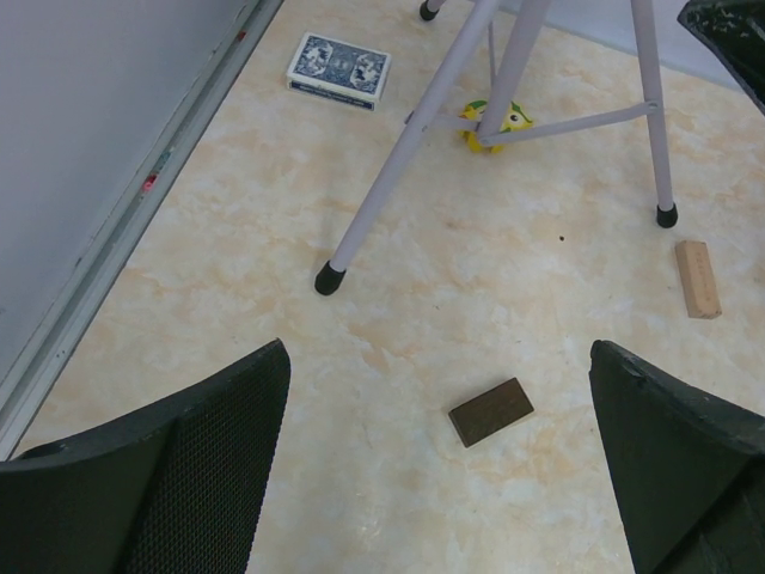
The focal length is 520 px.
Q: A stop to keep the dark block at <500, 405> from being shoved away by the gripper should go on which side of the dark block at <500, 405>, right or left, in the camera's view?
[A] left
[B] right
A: [B] right
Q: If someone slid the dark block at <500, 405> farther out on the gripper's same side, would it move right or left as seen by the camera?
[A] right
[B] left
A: [A] right
